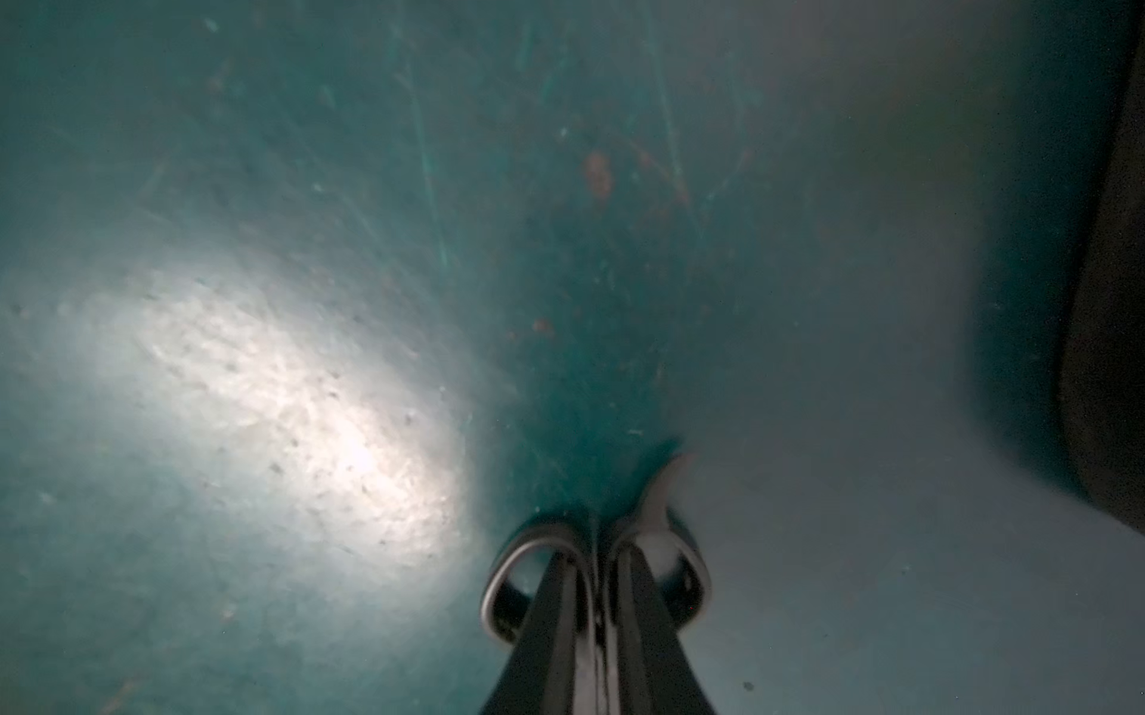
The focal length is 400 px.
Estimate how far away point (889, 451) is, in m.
0.099
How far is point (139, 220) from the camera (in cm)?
7.1
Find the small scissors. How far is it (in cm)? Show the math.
Position in the image: (598, 659)
Endpoints: (486, 588), (710, 584)
Size in pixels = √((710 − 486)² + (588 − 584)²) = 224 px
Real size ≈ 5.2 cm
Depth = focal length × real size / size in pixels = 400 × 5.2 / 224 = 9.3 cm
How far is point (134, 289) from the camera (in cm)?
7.4
